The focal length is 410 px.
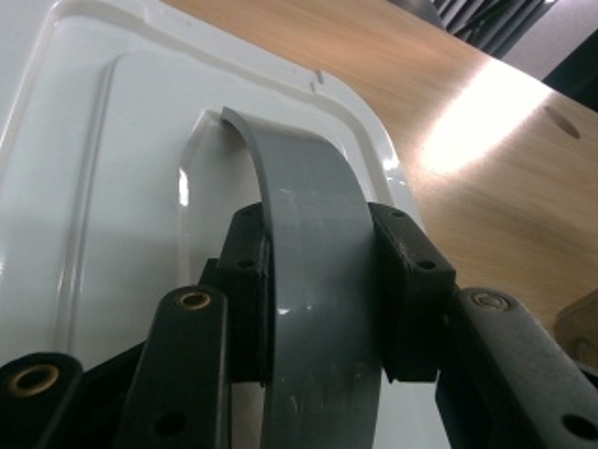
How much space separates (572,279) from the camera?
26.1 cm

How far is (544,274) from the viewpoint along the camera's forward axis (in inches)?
9.79

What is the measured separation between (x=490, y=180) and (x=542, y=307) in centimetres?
9.7

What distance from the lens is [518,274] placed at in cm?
23.5

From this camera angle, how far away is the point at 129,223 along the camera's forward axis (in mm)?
102

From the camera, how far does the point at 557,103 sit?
0.481 metres

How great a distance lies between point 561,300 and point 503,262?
0.139 feet

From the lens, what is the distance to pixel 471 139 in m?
0.312

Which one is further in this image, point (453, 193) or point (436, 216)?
point (453, 193)

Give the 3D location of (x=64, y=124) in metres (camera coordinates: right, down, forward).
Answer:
(-0.067, -0.029, 0.113)

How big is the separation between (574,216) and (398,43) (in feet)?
0.655

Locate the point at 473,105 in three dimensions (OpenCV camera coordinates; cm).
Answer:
(15.0, -10.3, 35.6)

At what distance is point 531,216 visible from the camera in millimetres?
285

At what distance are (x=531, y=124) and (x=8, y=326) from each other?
0.441m

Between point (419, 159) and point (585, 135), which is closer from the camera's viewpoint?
point (419, 159)

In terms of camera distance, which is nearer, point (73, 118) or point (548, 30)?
point (73, 118)

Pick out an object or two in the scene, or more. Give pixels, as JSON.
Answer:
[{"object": "grey arched handle", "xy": [314, 272]}, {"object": "white lid", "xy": [51, 188]}]

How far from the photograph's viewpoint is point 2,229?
0.282 feet
